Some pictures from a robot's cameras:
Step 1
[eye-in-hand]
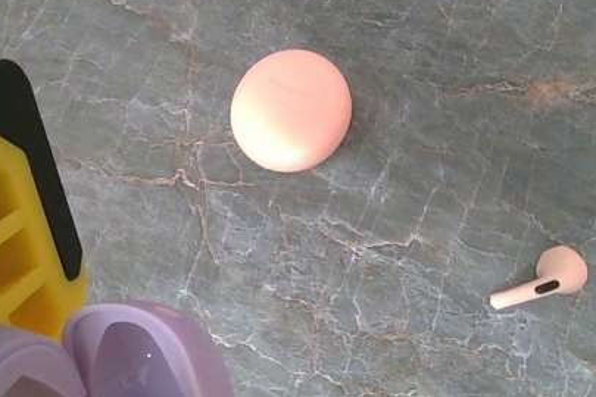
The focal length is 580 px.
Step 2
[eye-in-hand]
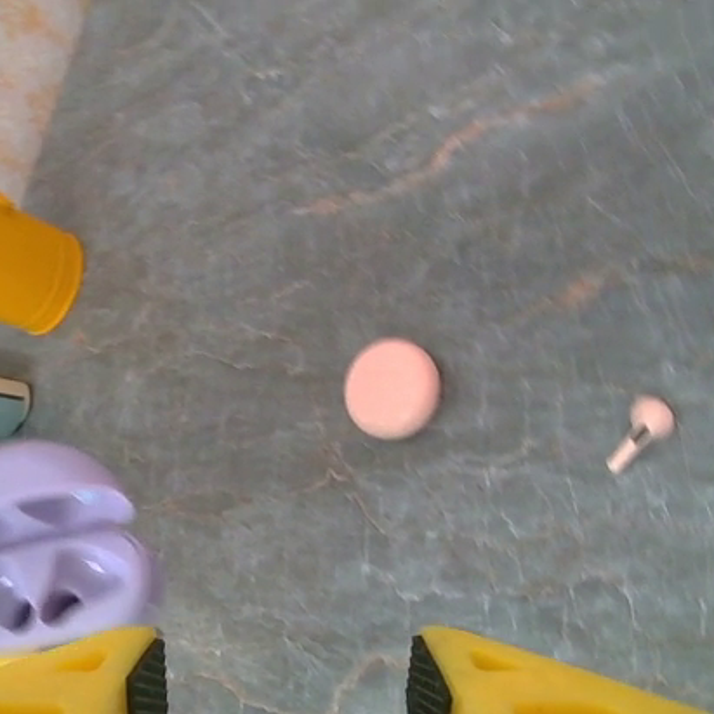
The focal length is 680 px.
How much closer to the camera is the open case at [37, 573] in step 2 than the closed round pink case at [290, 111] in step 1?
8.2 cm

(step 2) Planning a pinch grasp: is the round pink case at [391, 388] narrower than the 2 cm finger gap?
No

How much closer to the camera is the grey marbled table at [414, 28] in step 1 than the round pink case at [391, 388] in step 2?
9.6 cm

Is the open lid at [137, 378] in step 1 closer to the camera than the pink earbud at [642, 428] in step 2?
Yes

